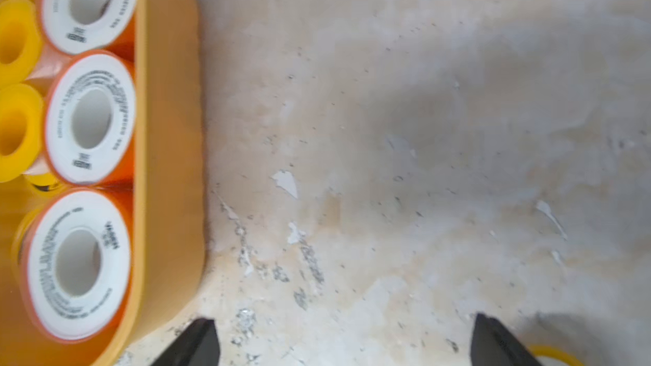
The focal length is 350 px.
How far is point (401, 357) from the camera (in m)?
0.183
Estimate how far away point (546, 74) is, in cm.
18.6
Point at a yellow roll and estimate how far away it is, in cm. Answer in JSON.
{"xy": [8, 149], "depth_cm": 21.7}
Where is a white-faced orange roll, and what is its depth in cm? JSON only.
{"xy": [91, 95], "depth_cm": 19.5}
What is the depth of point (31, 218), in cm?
23.3
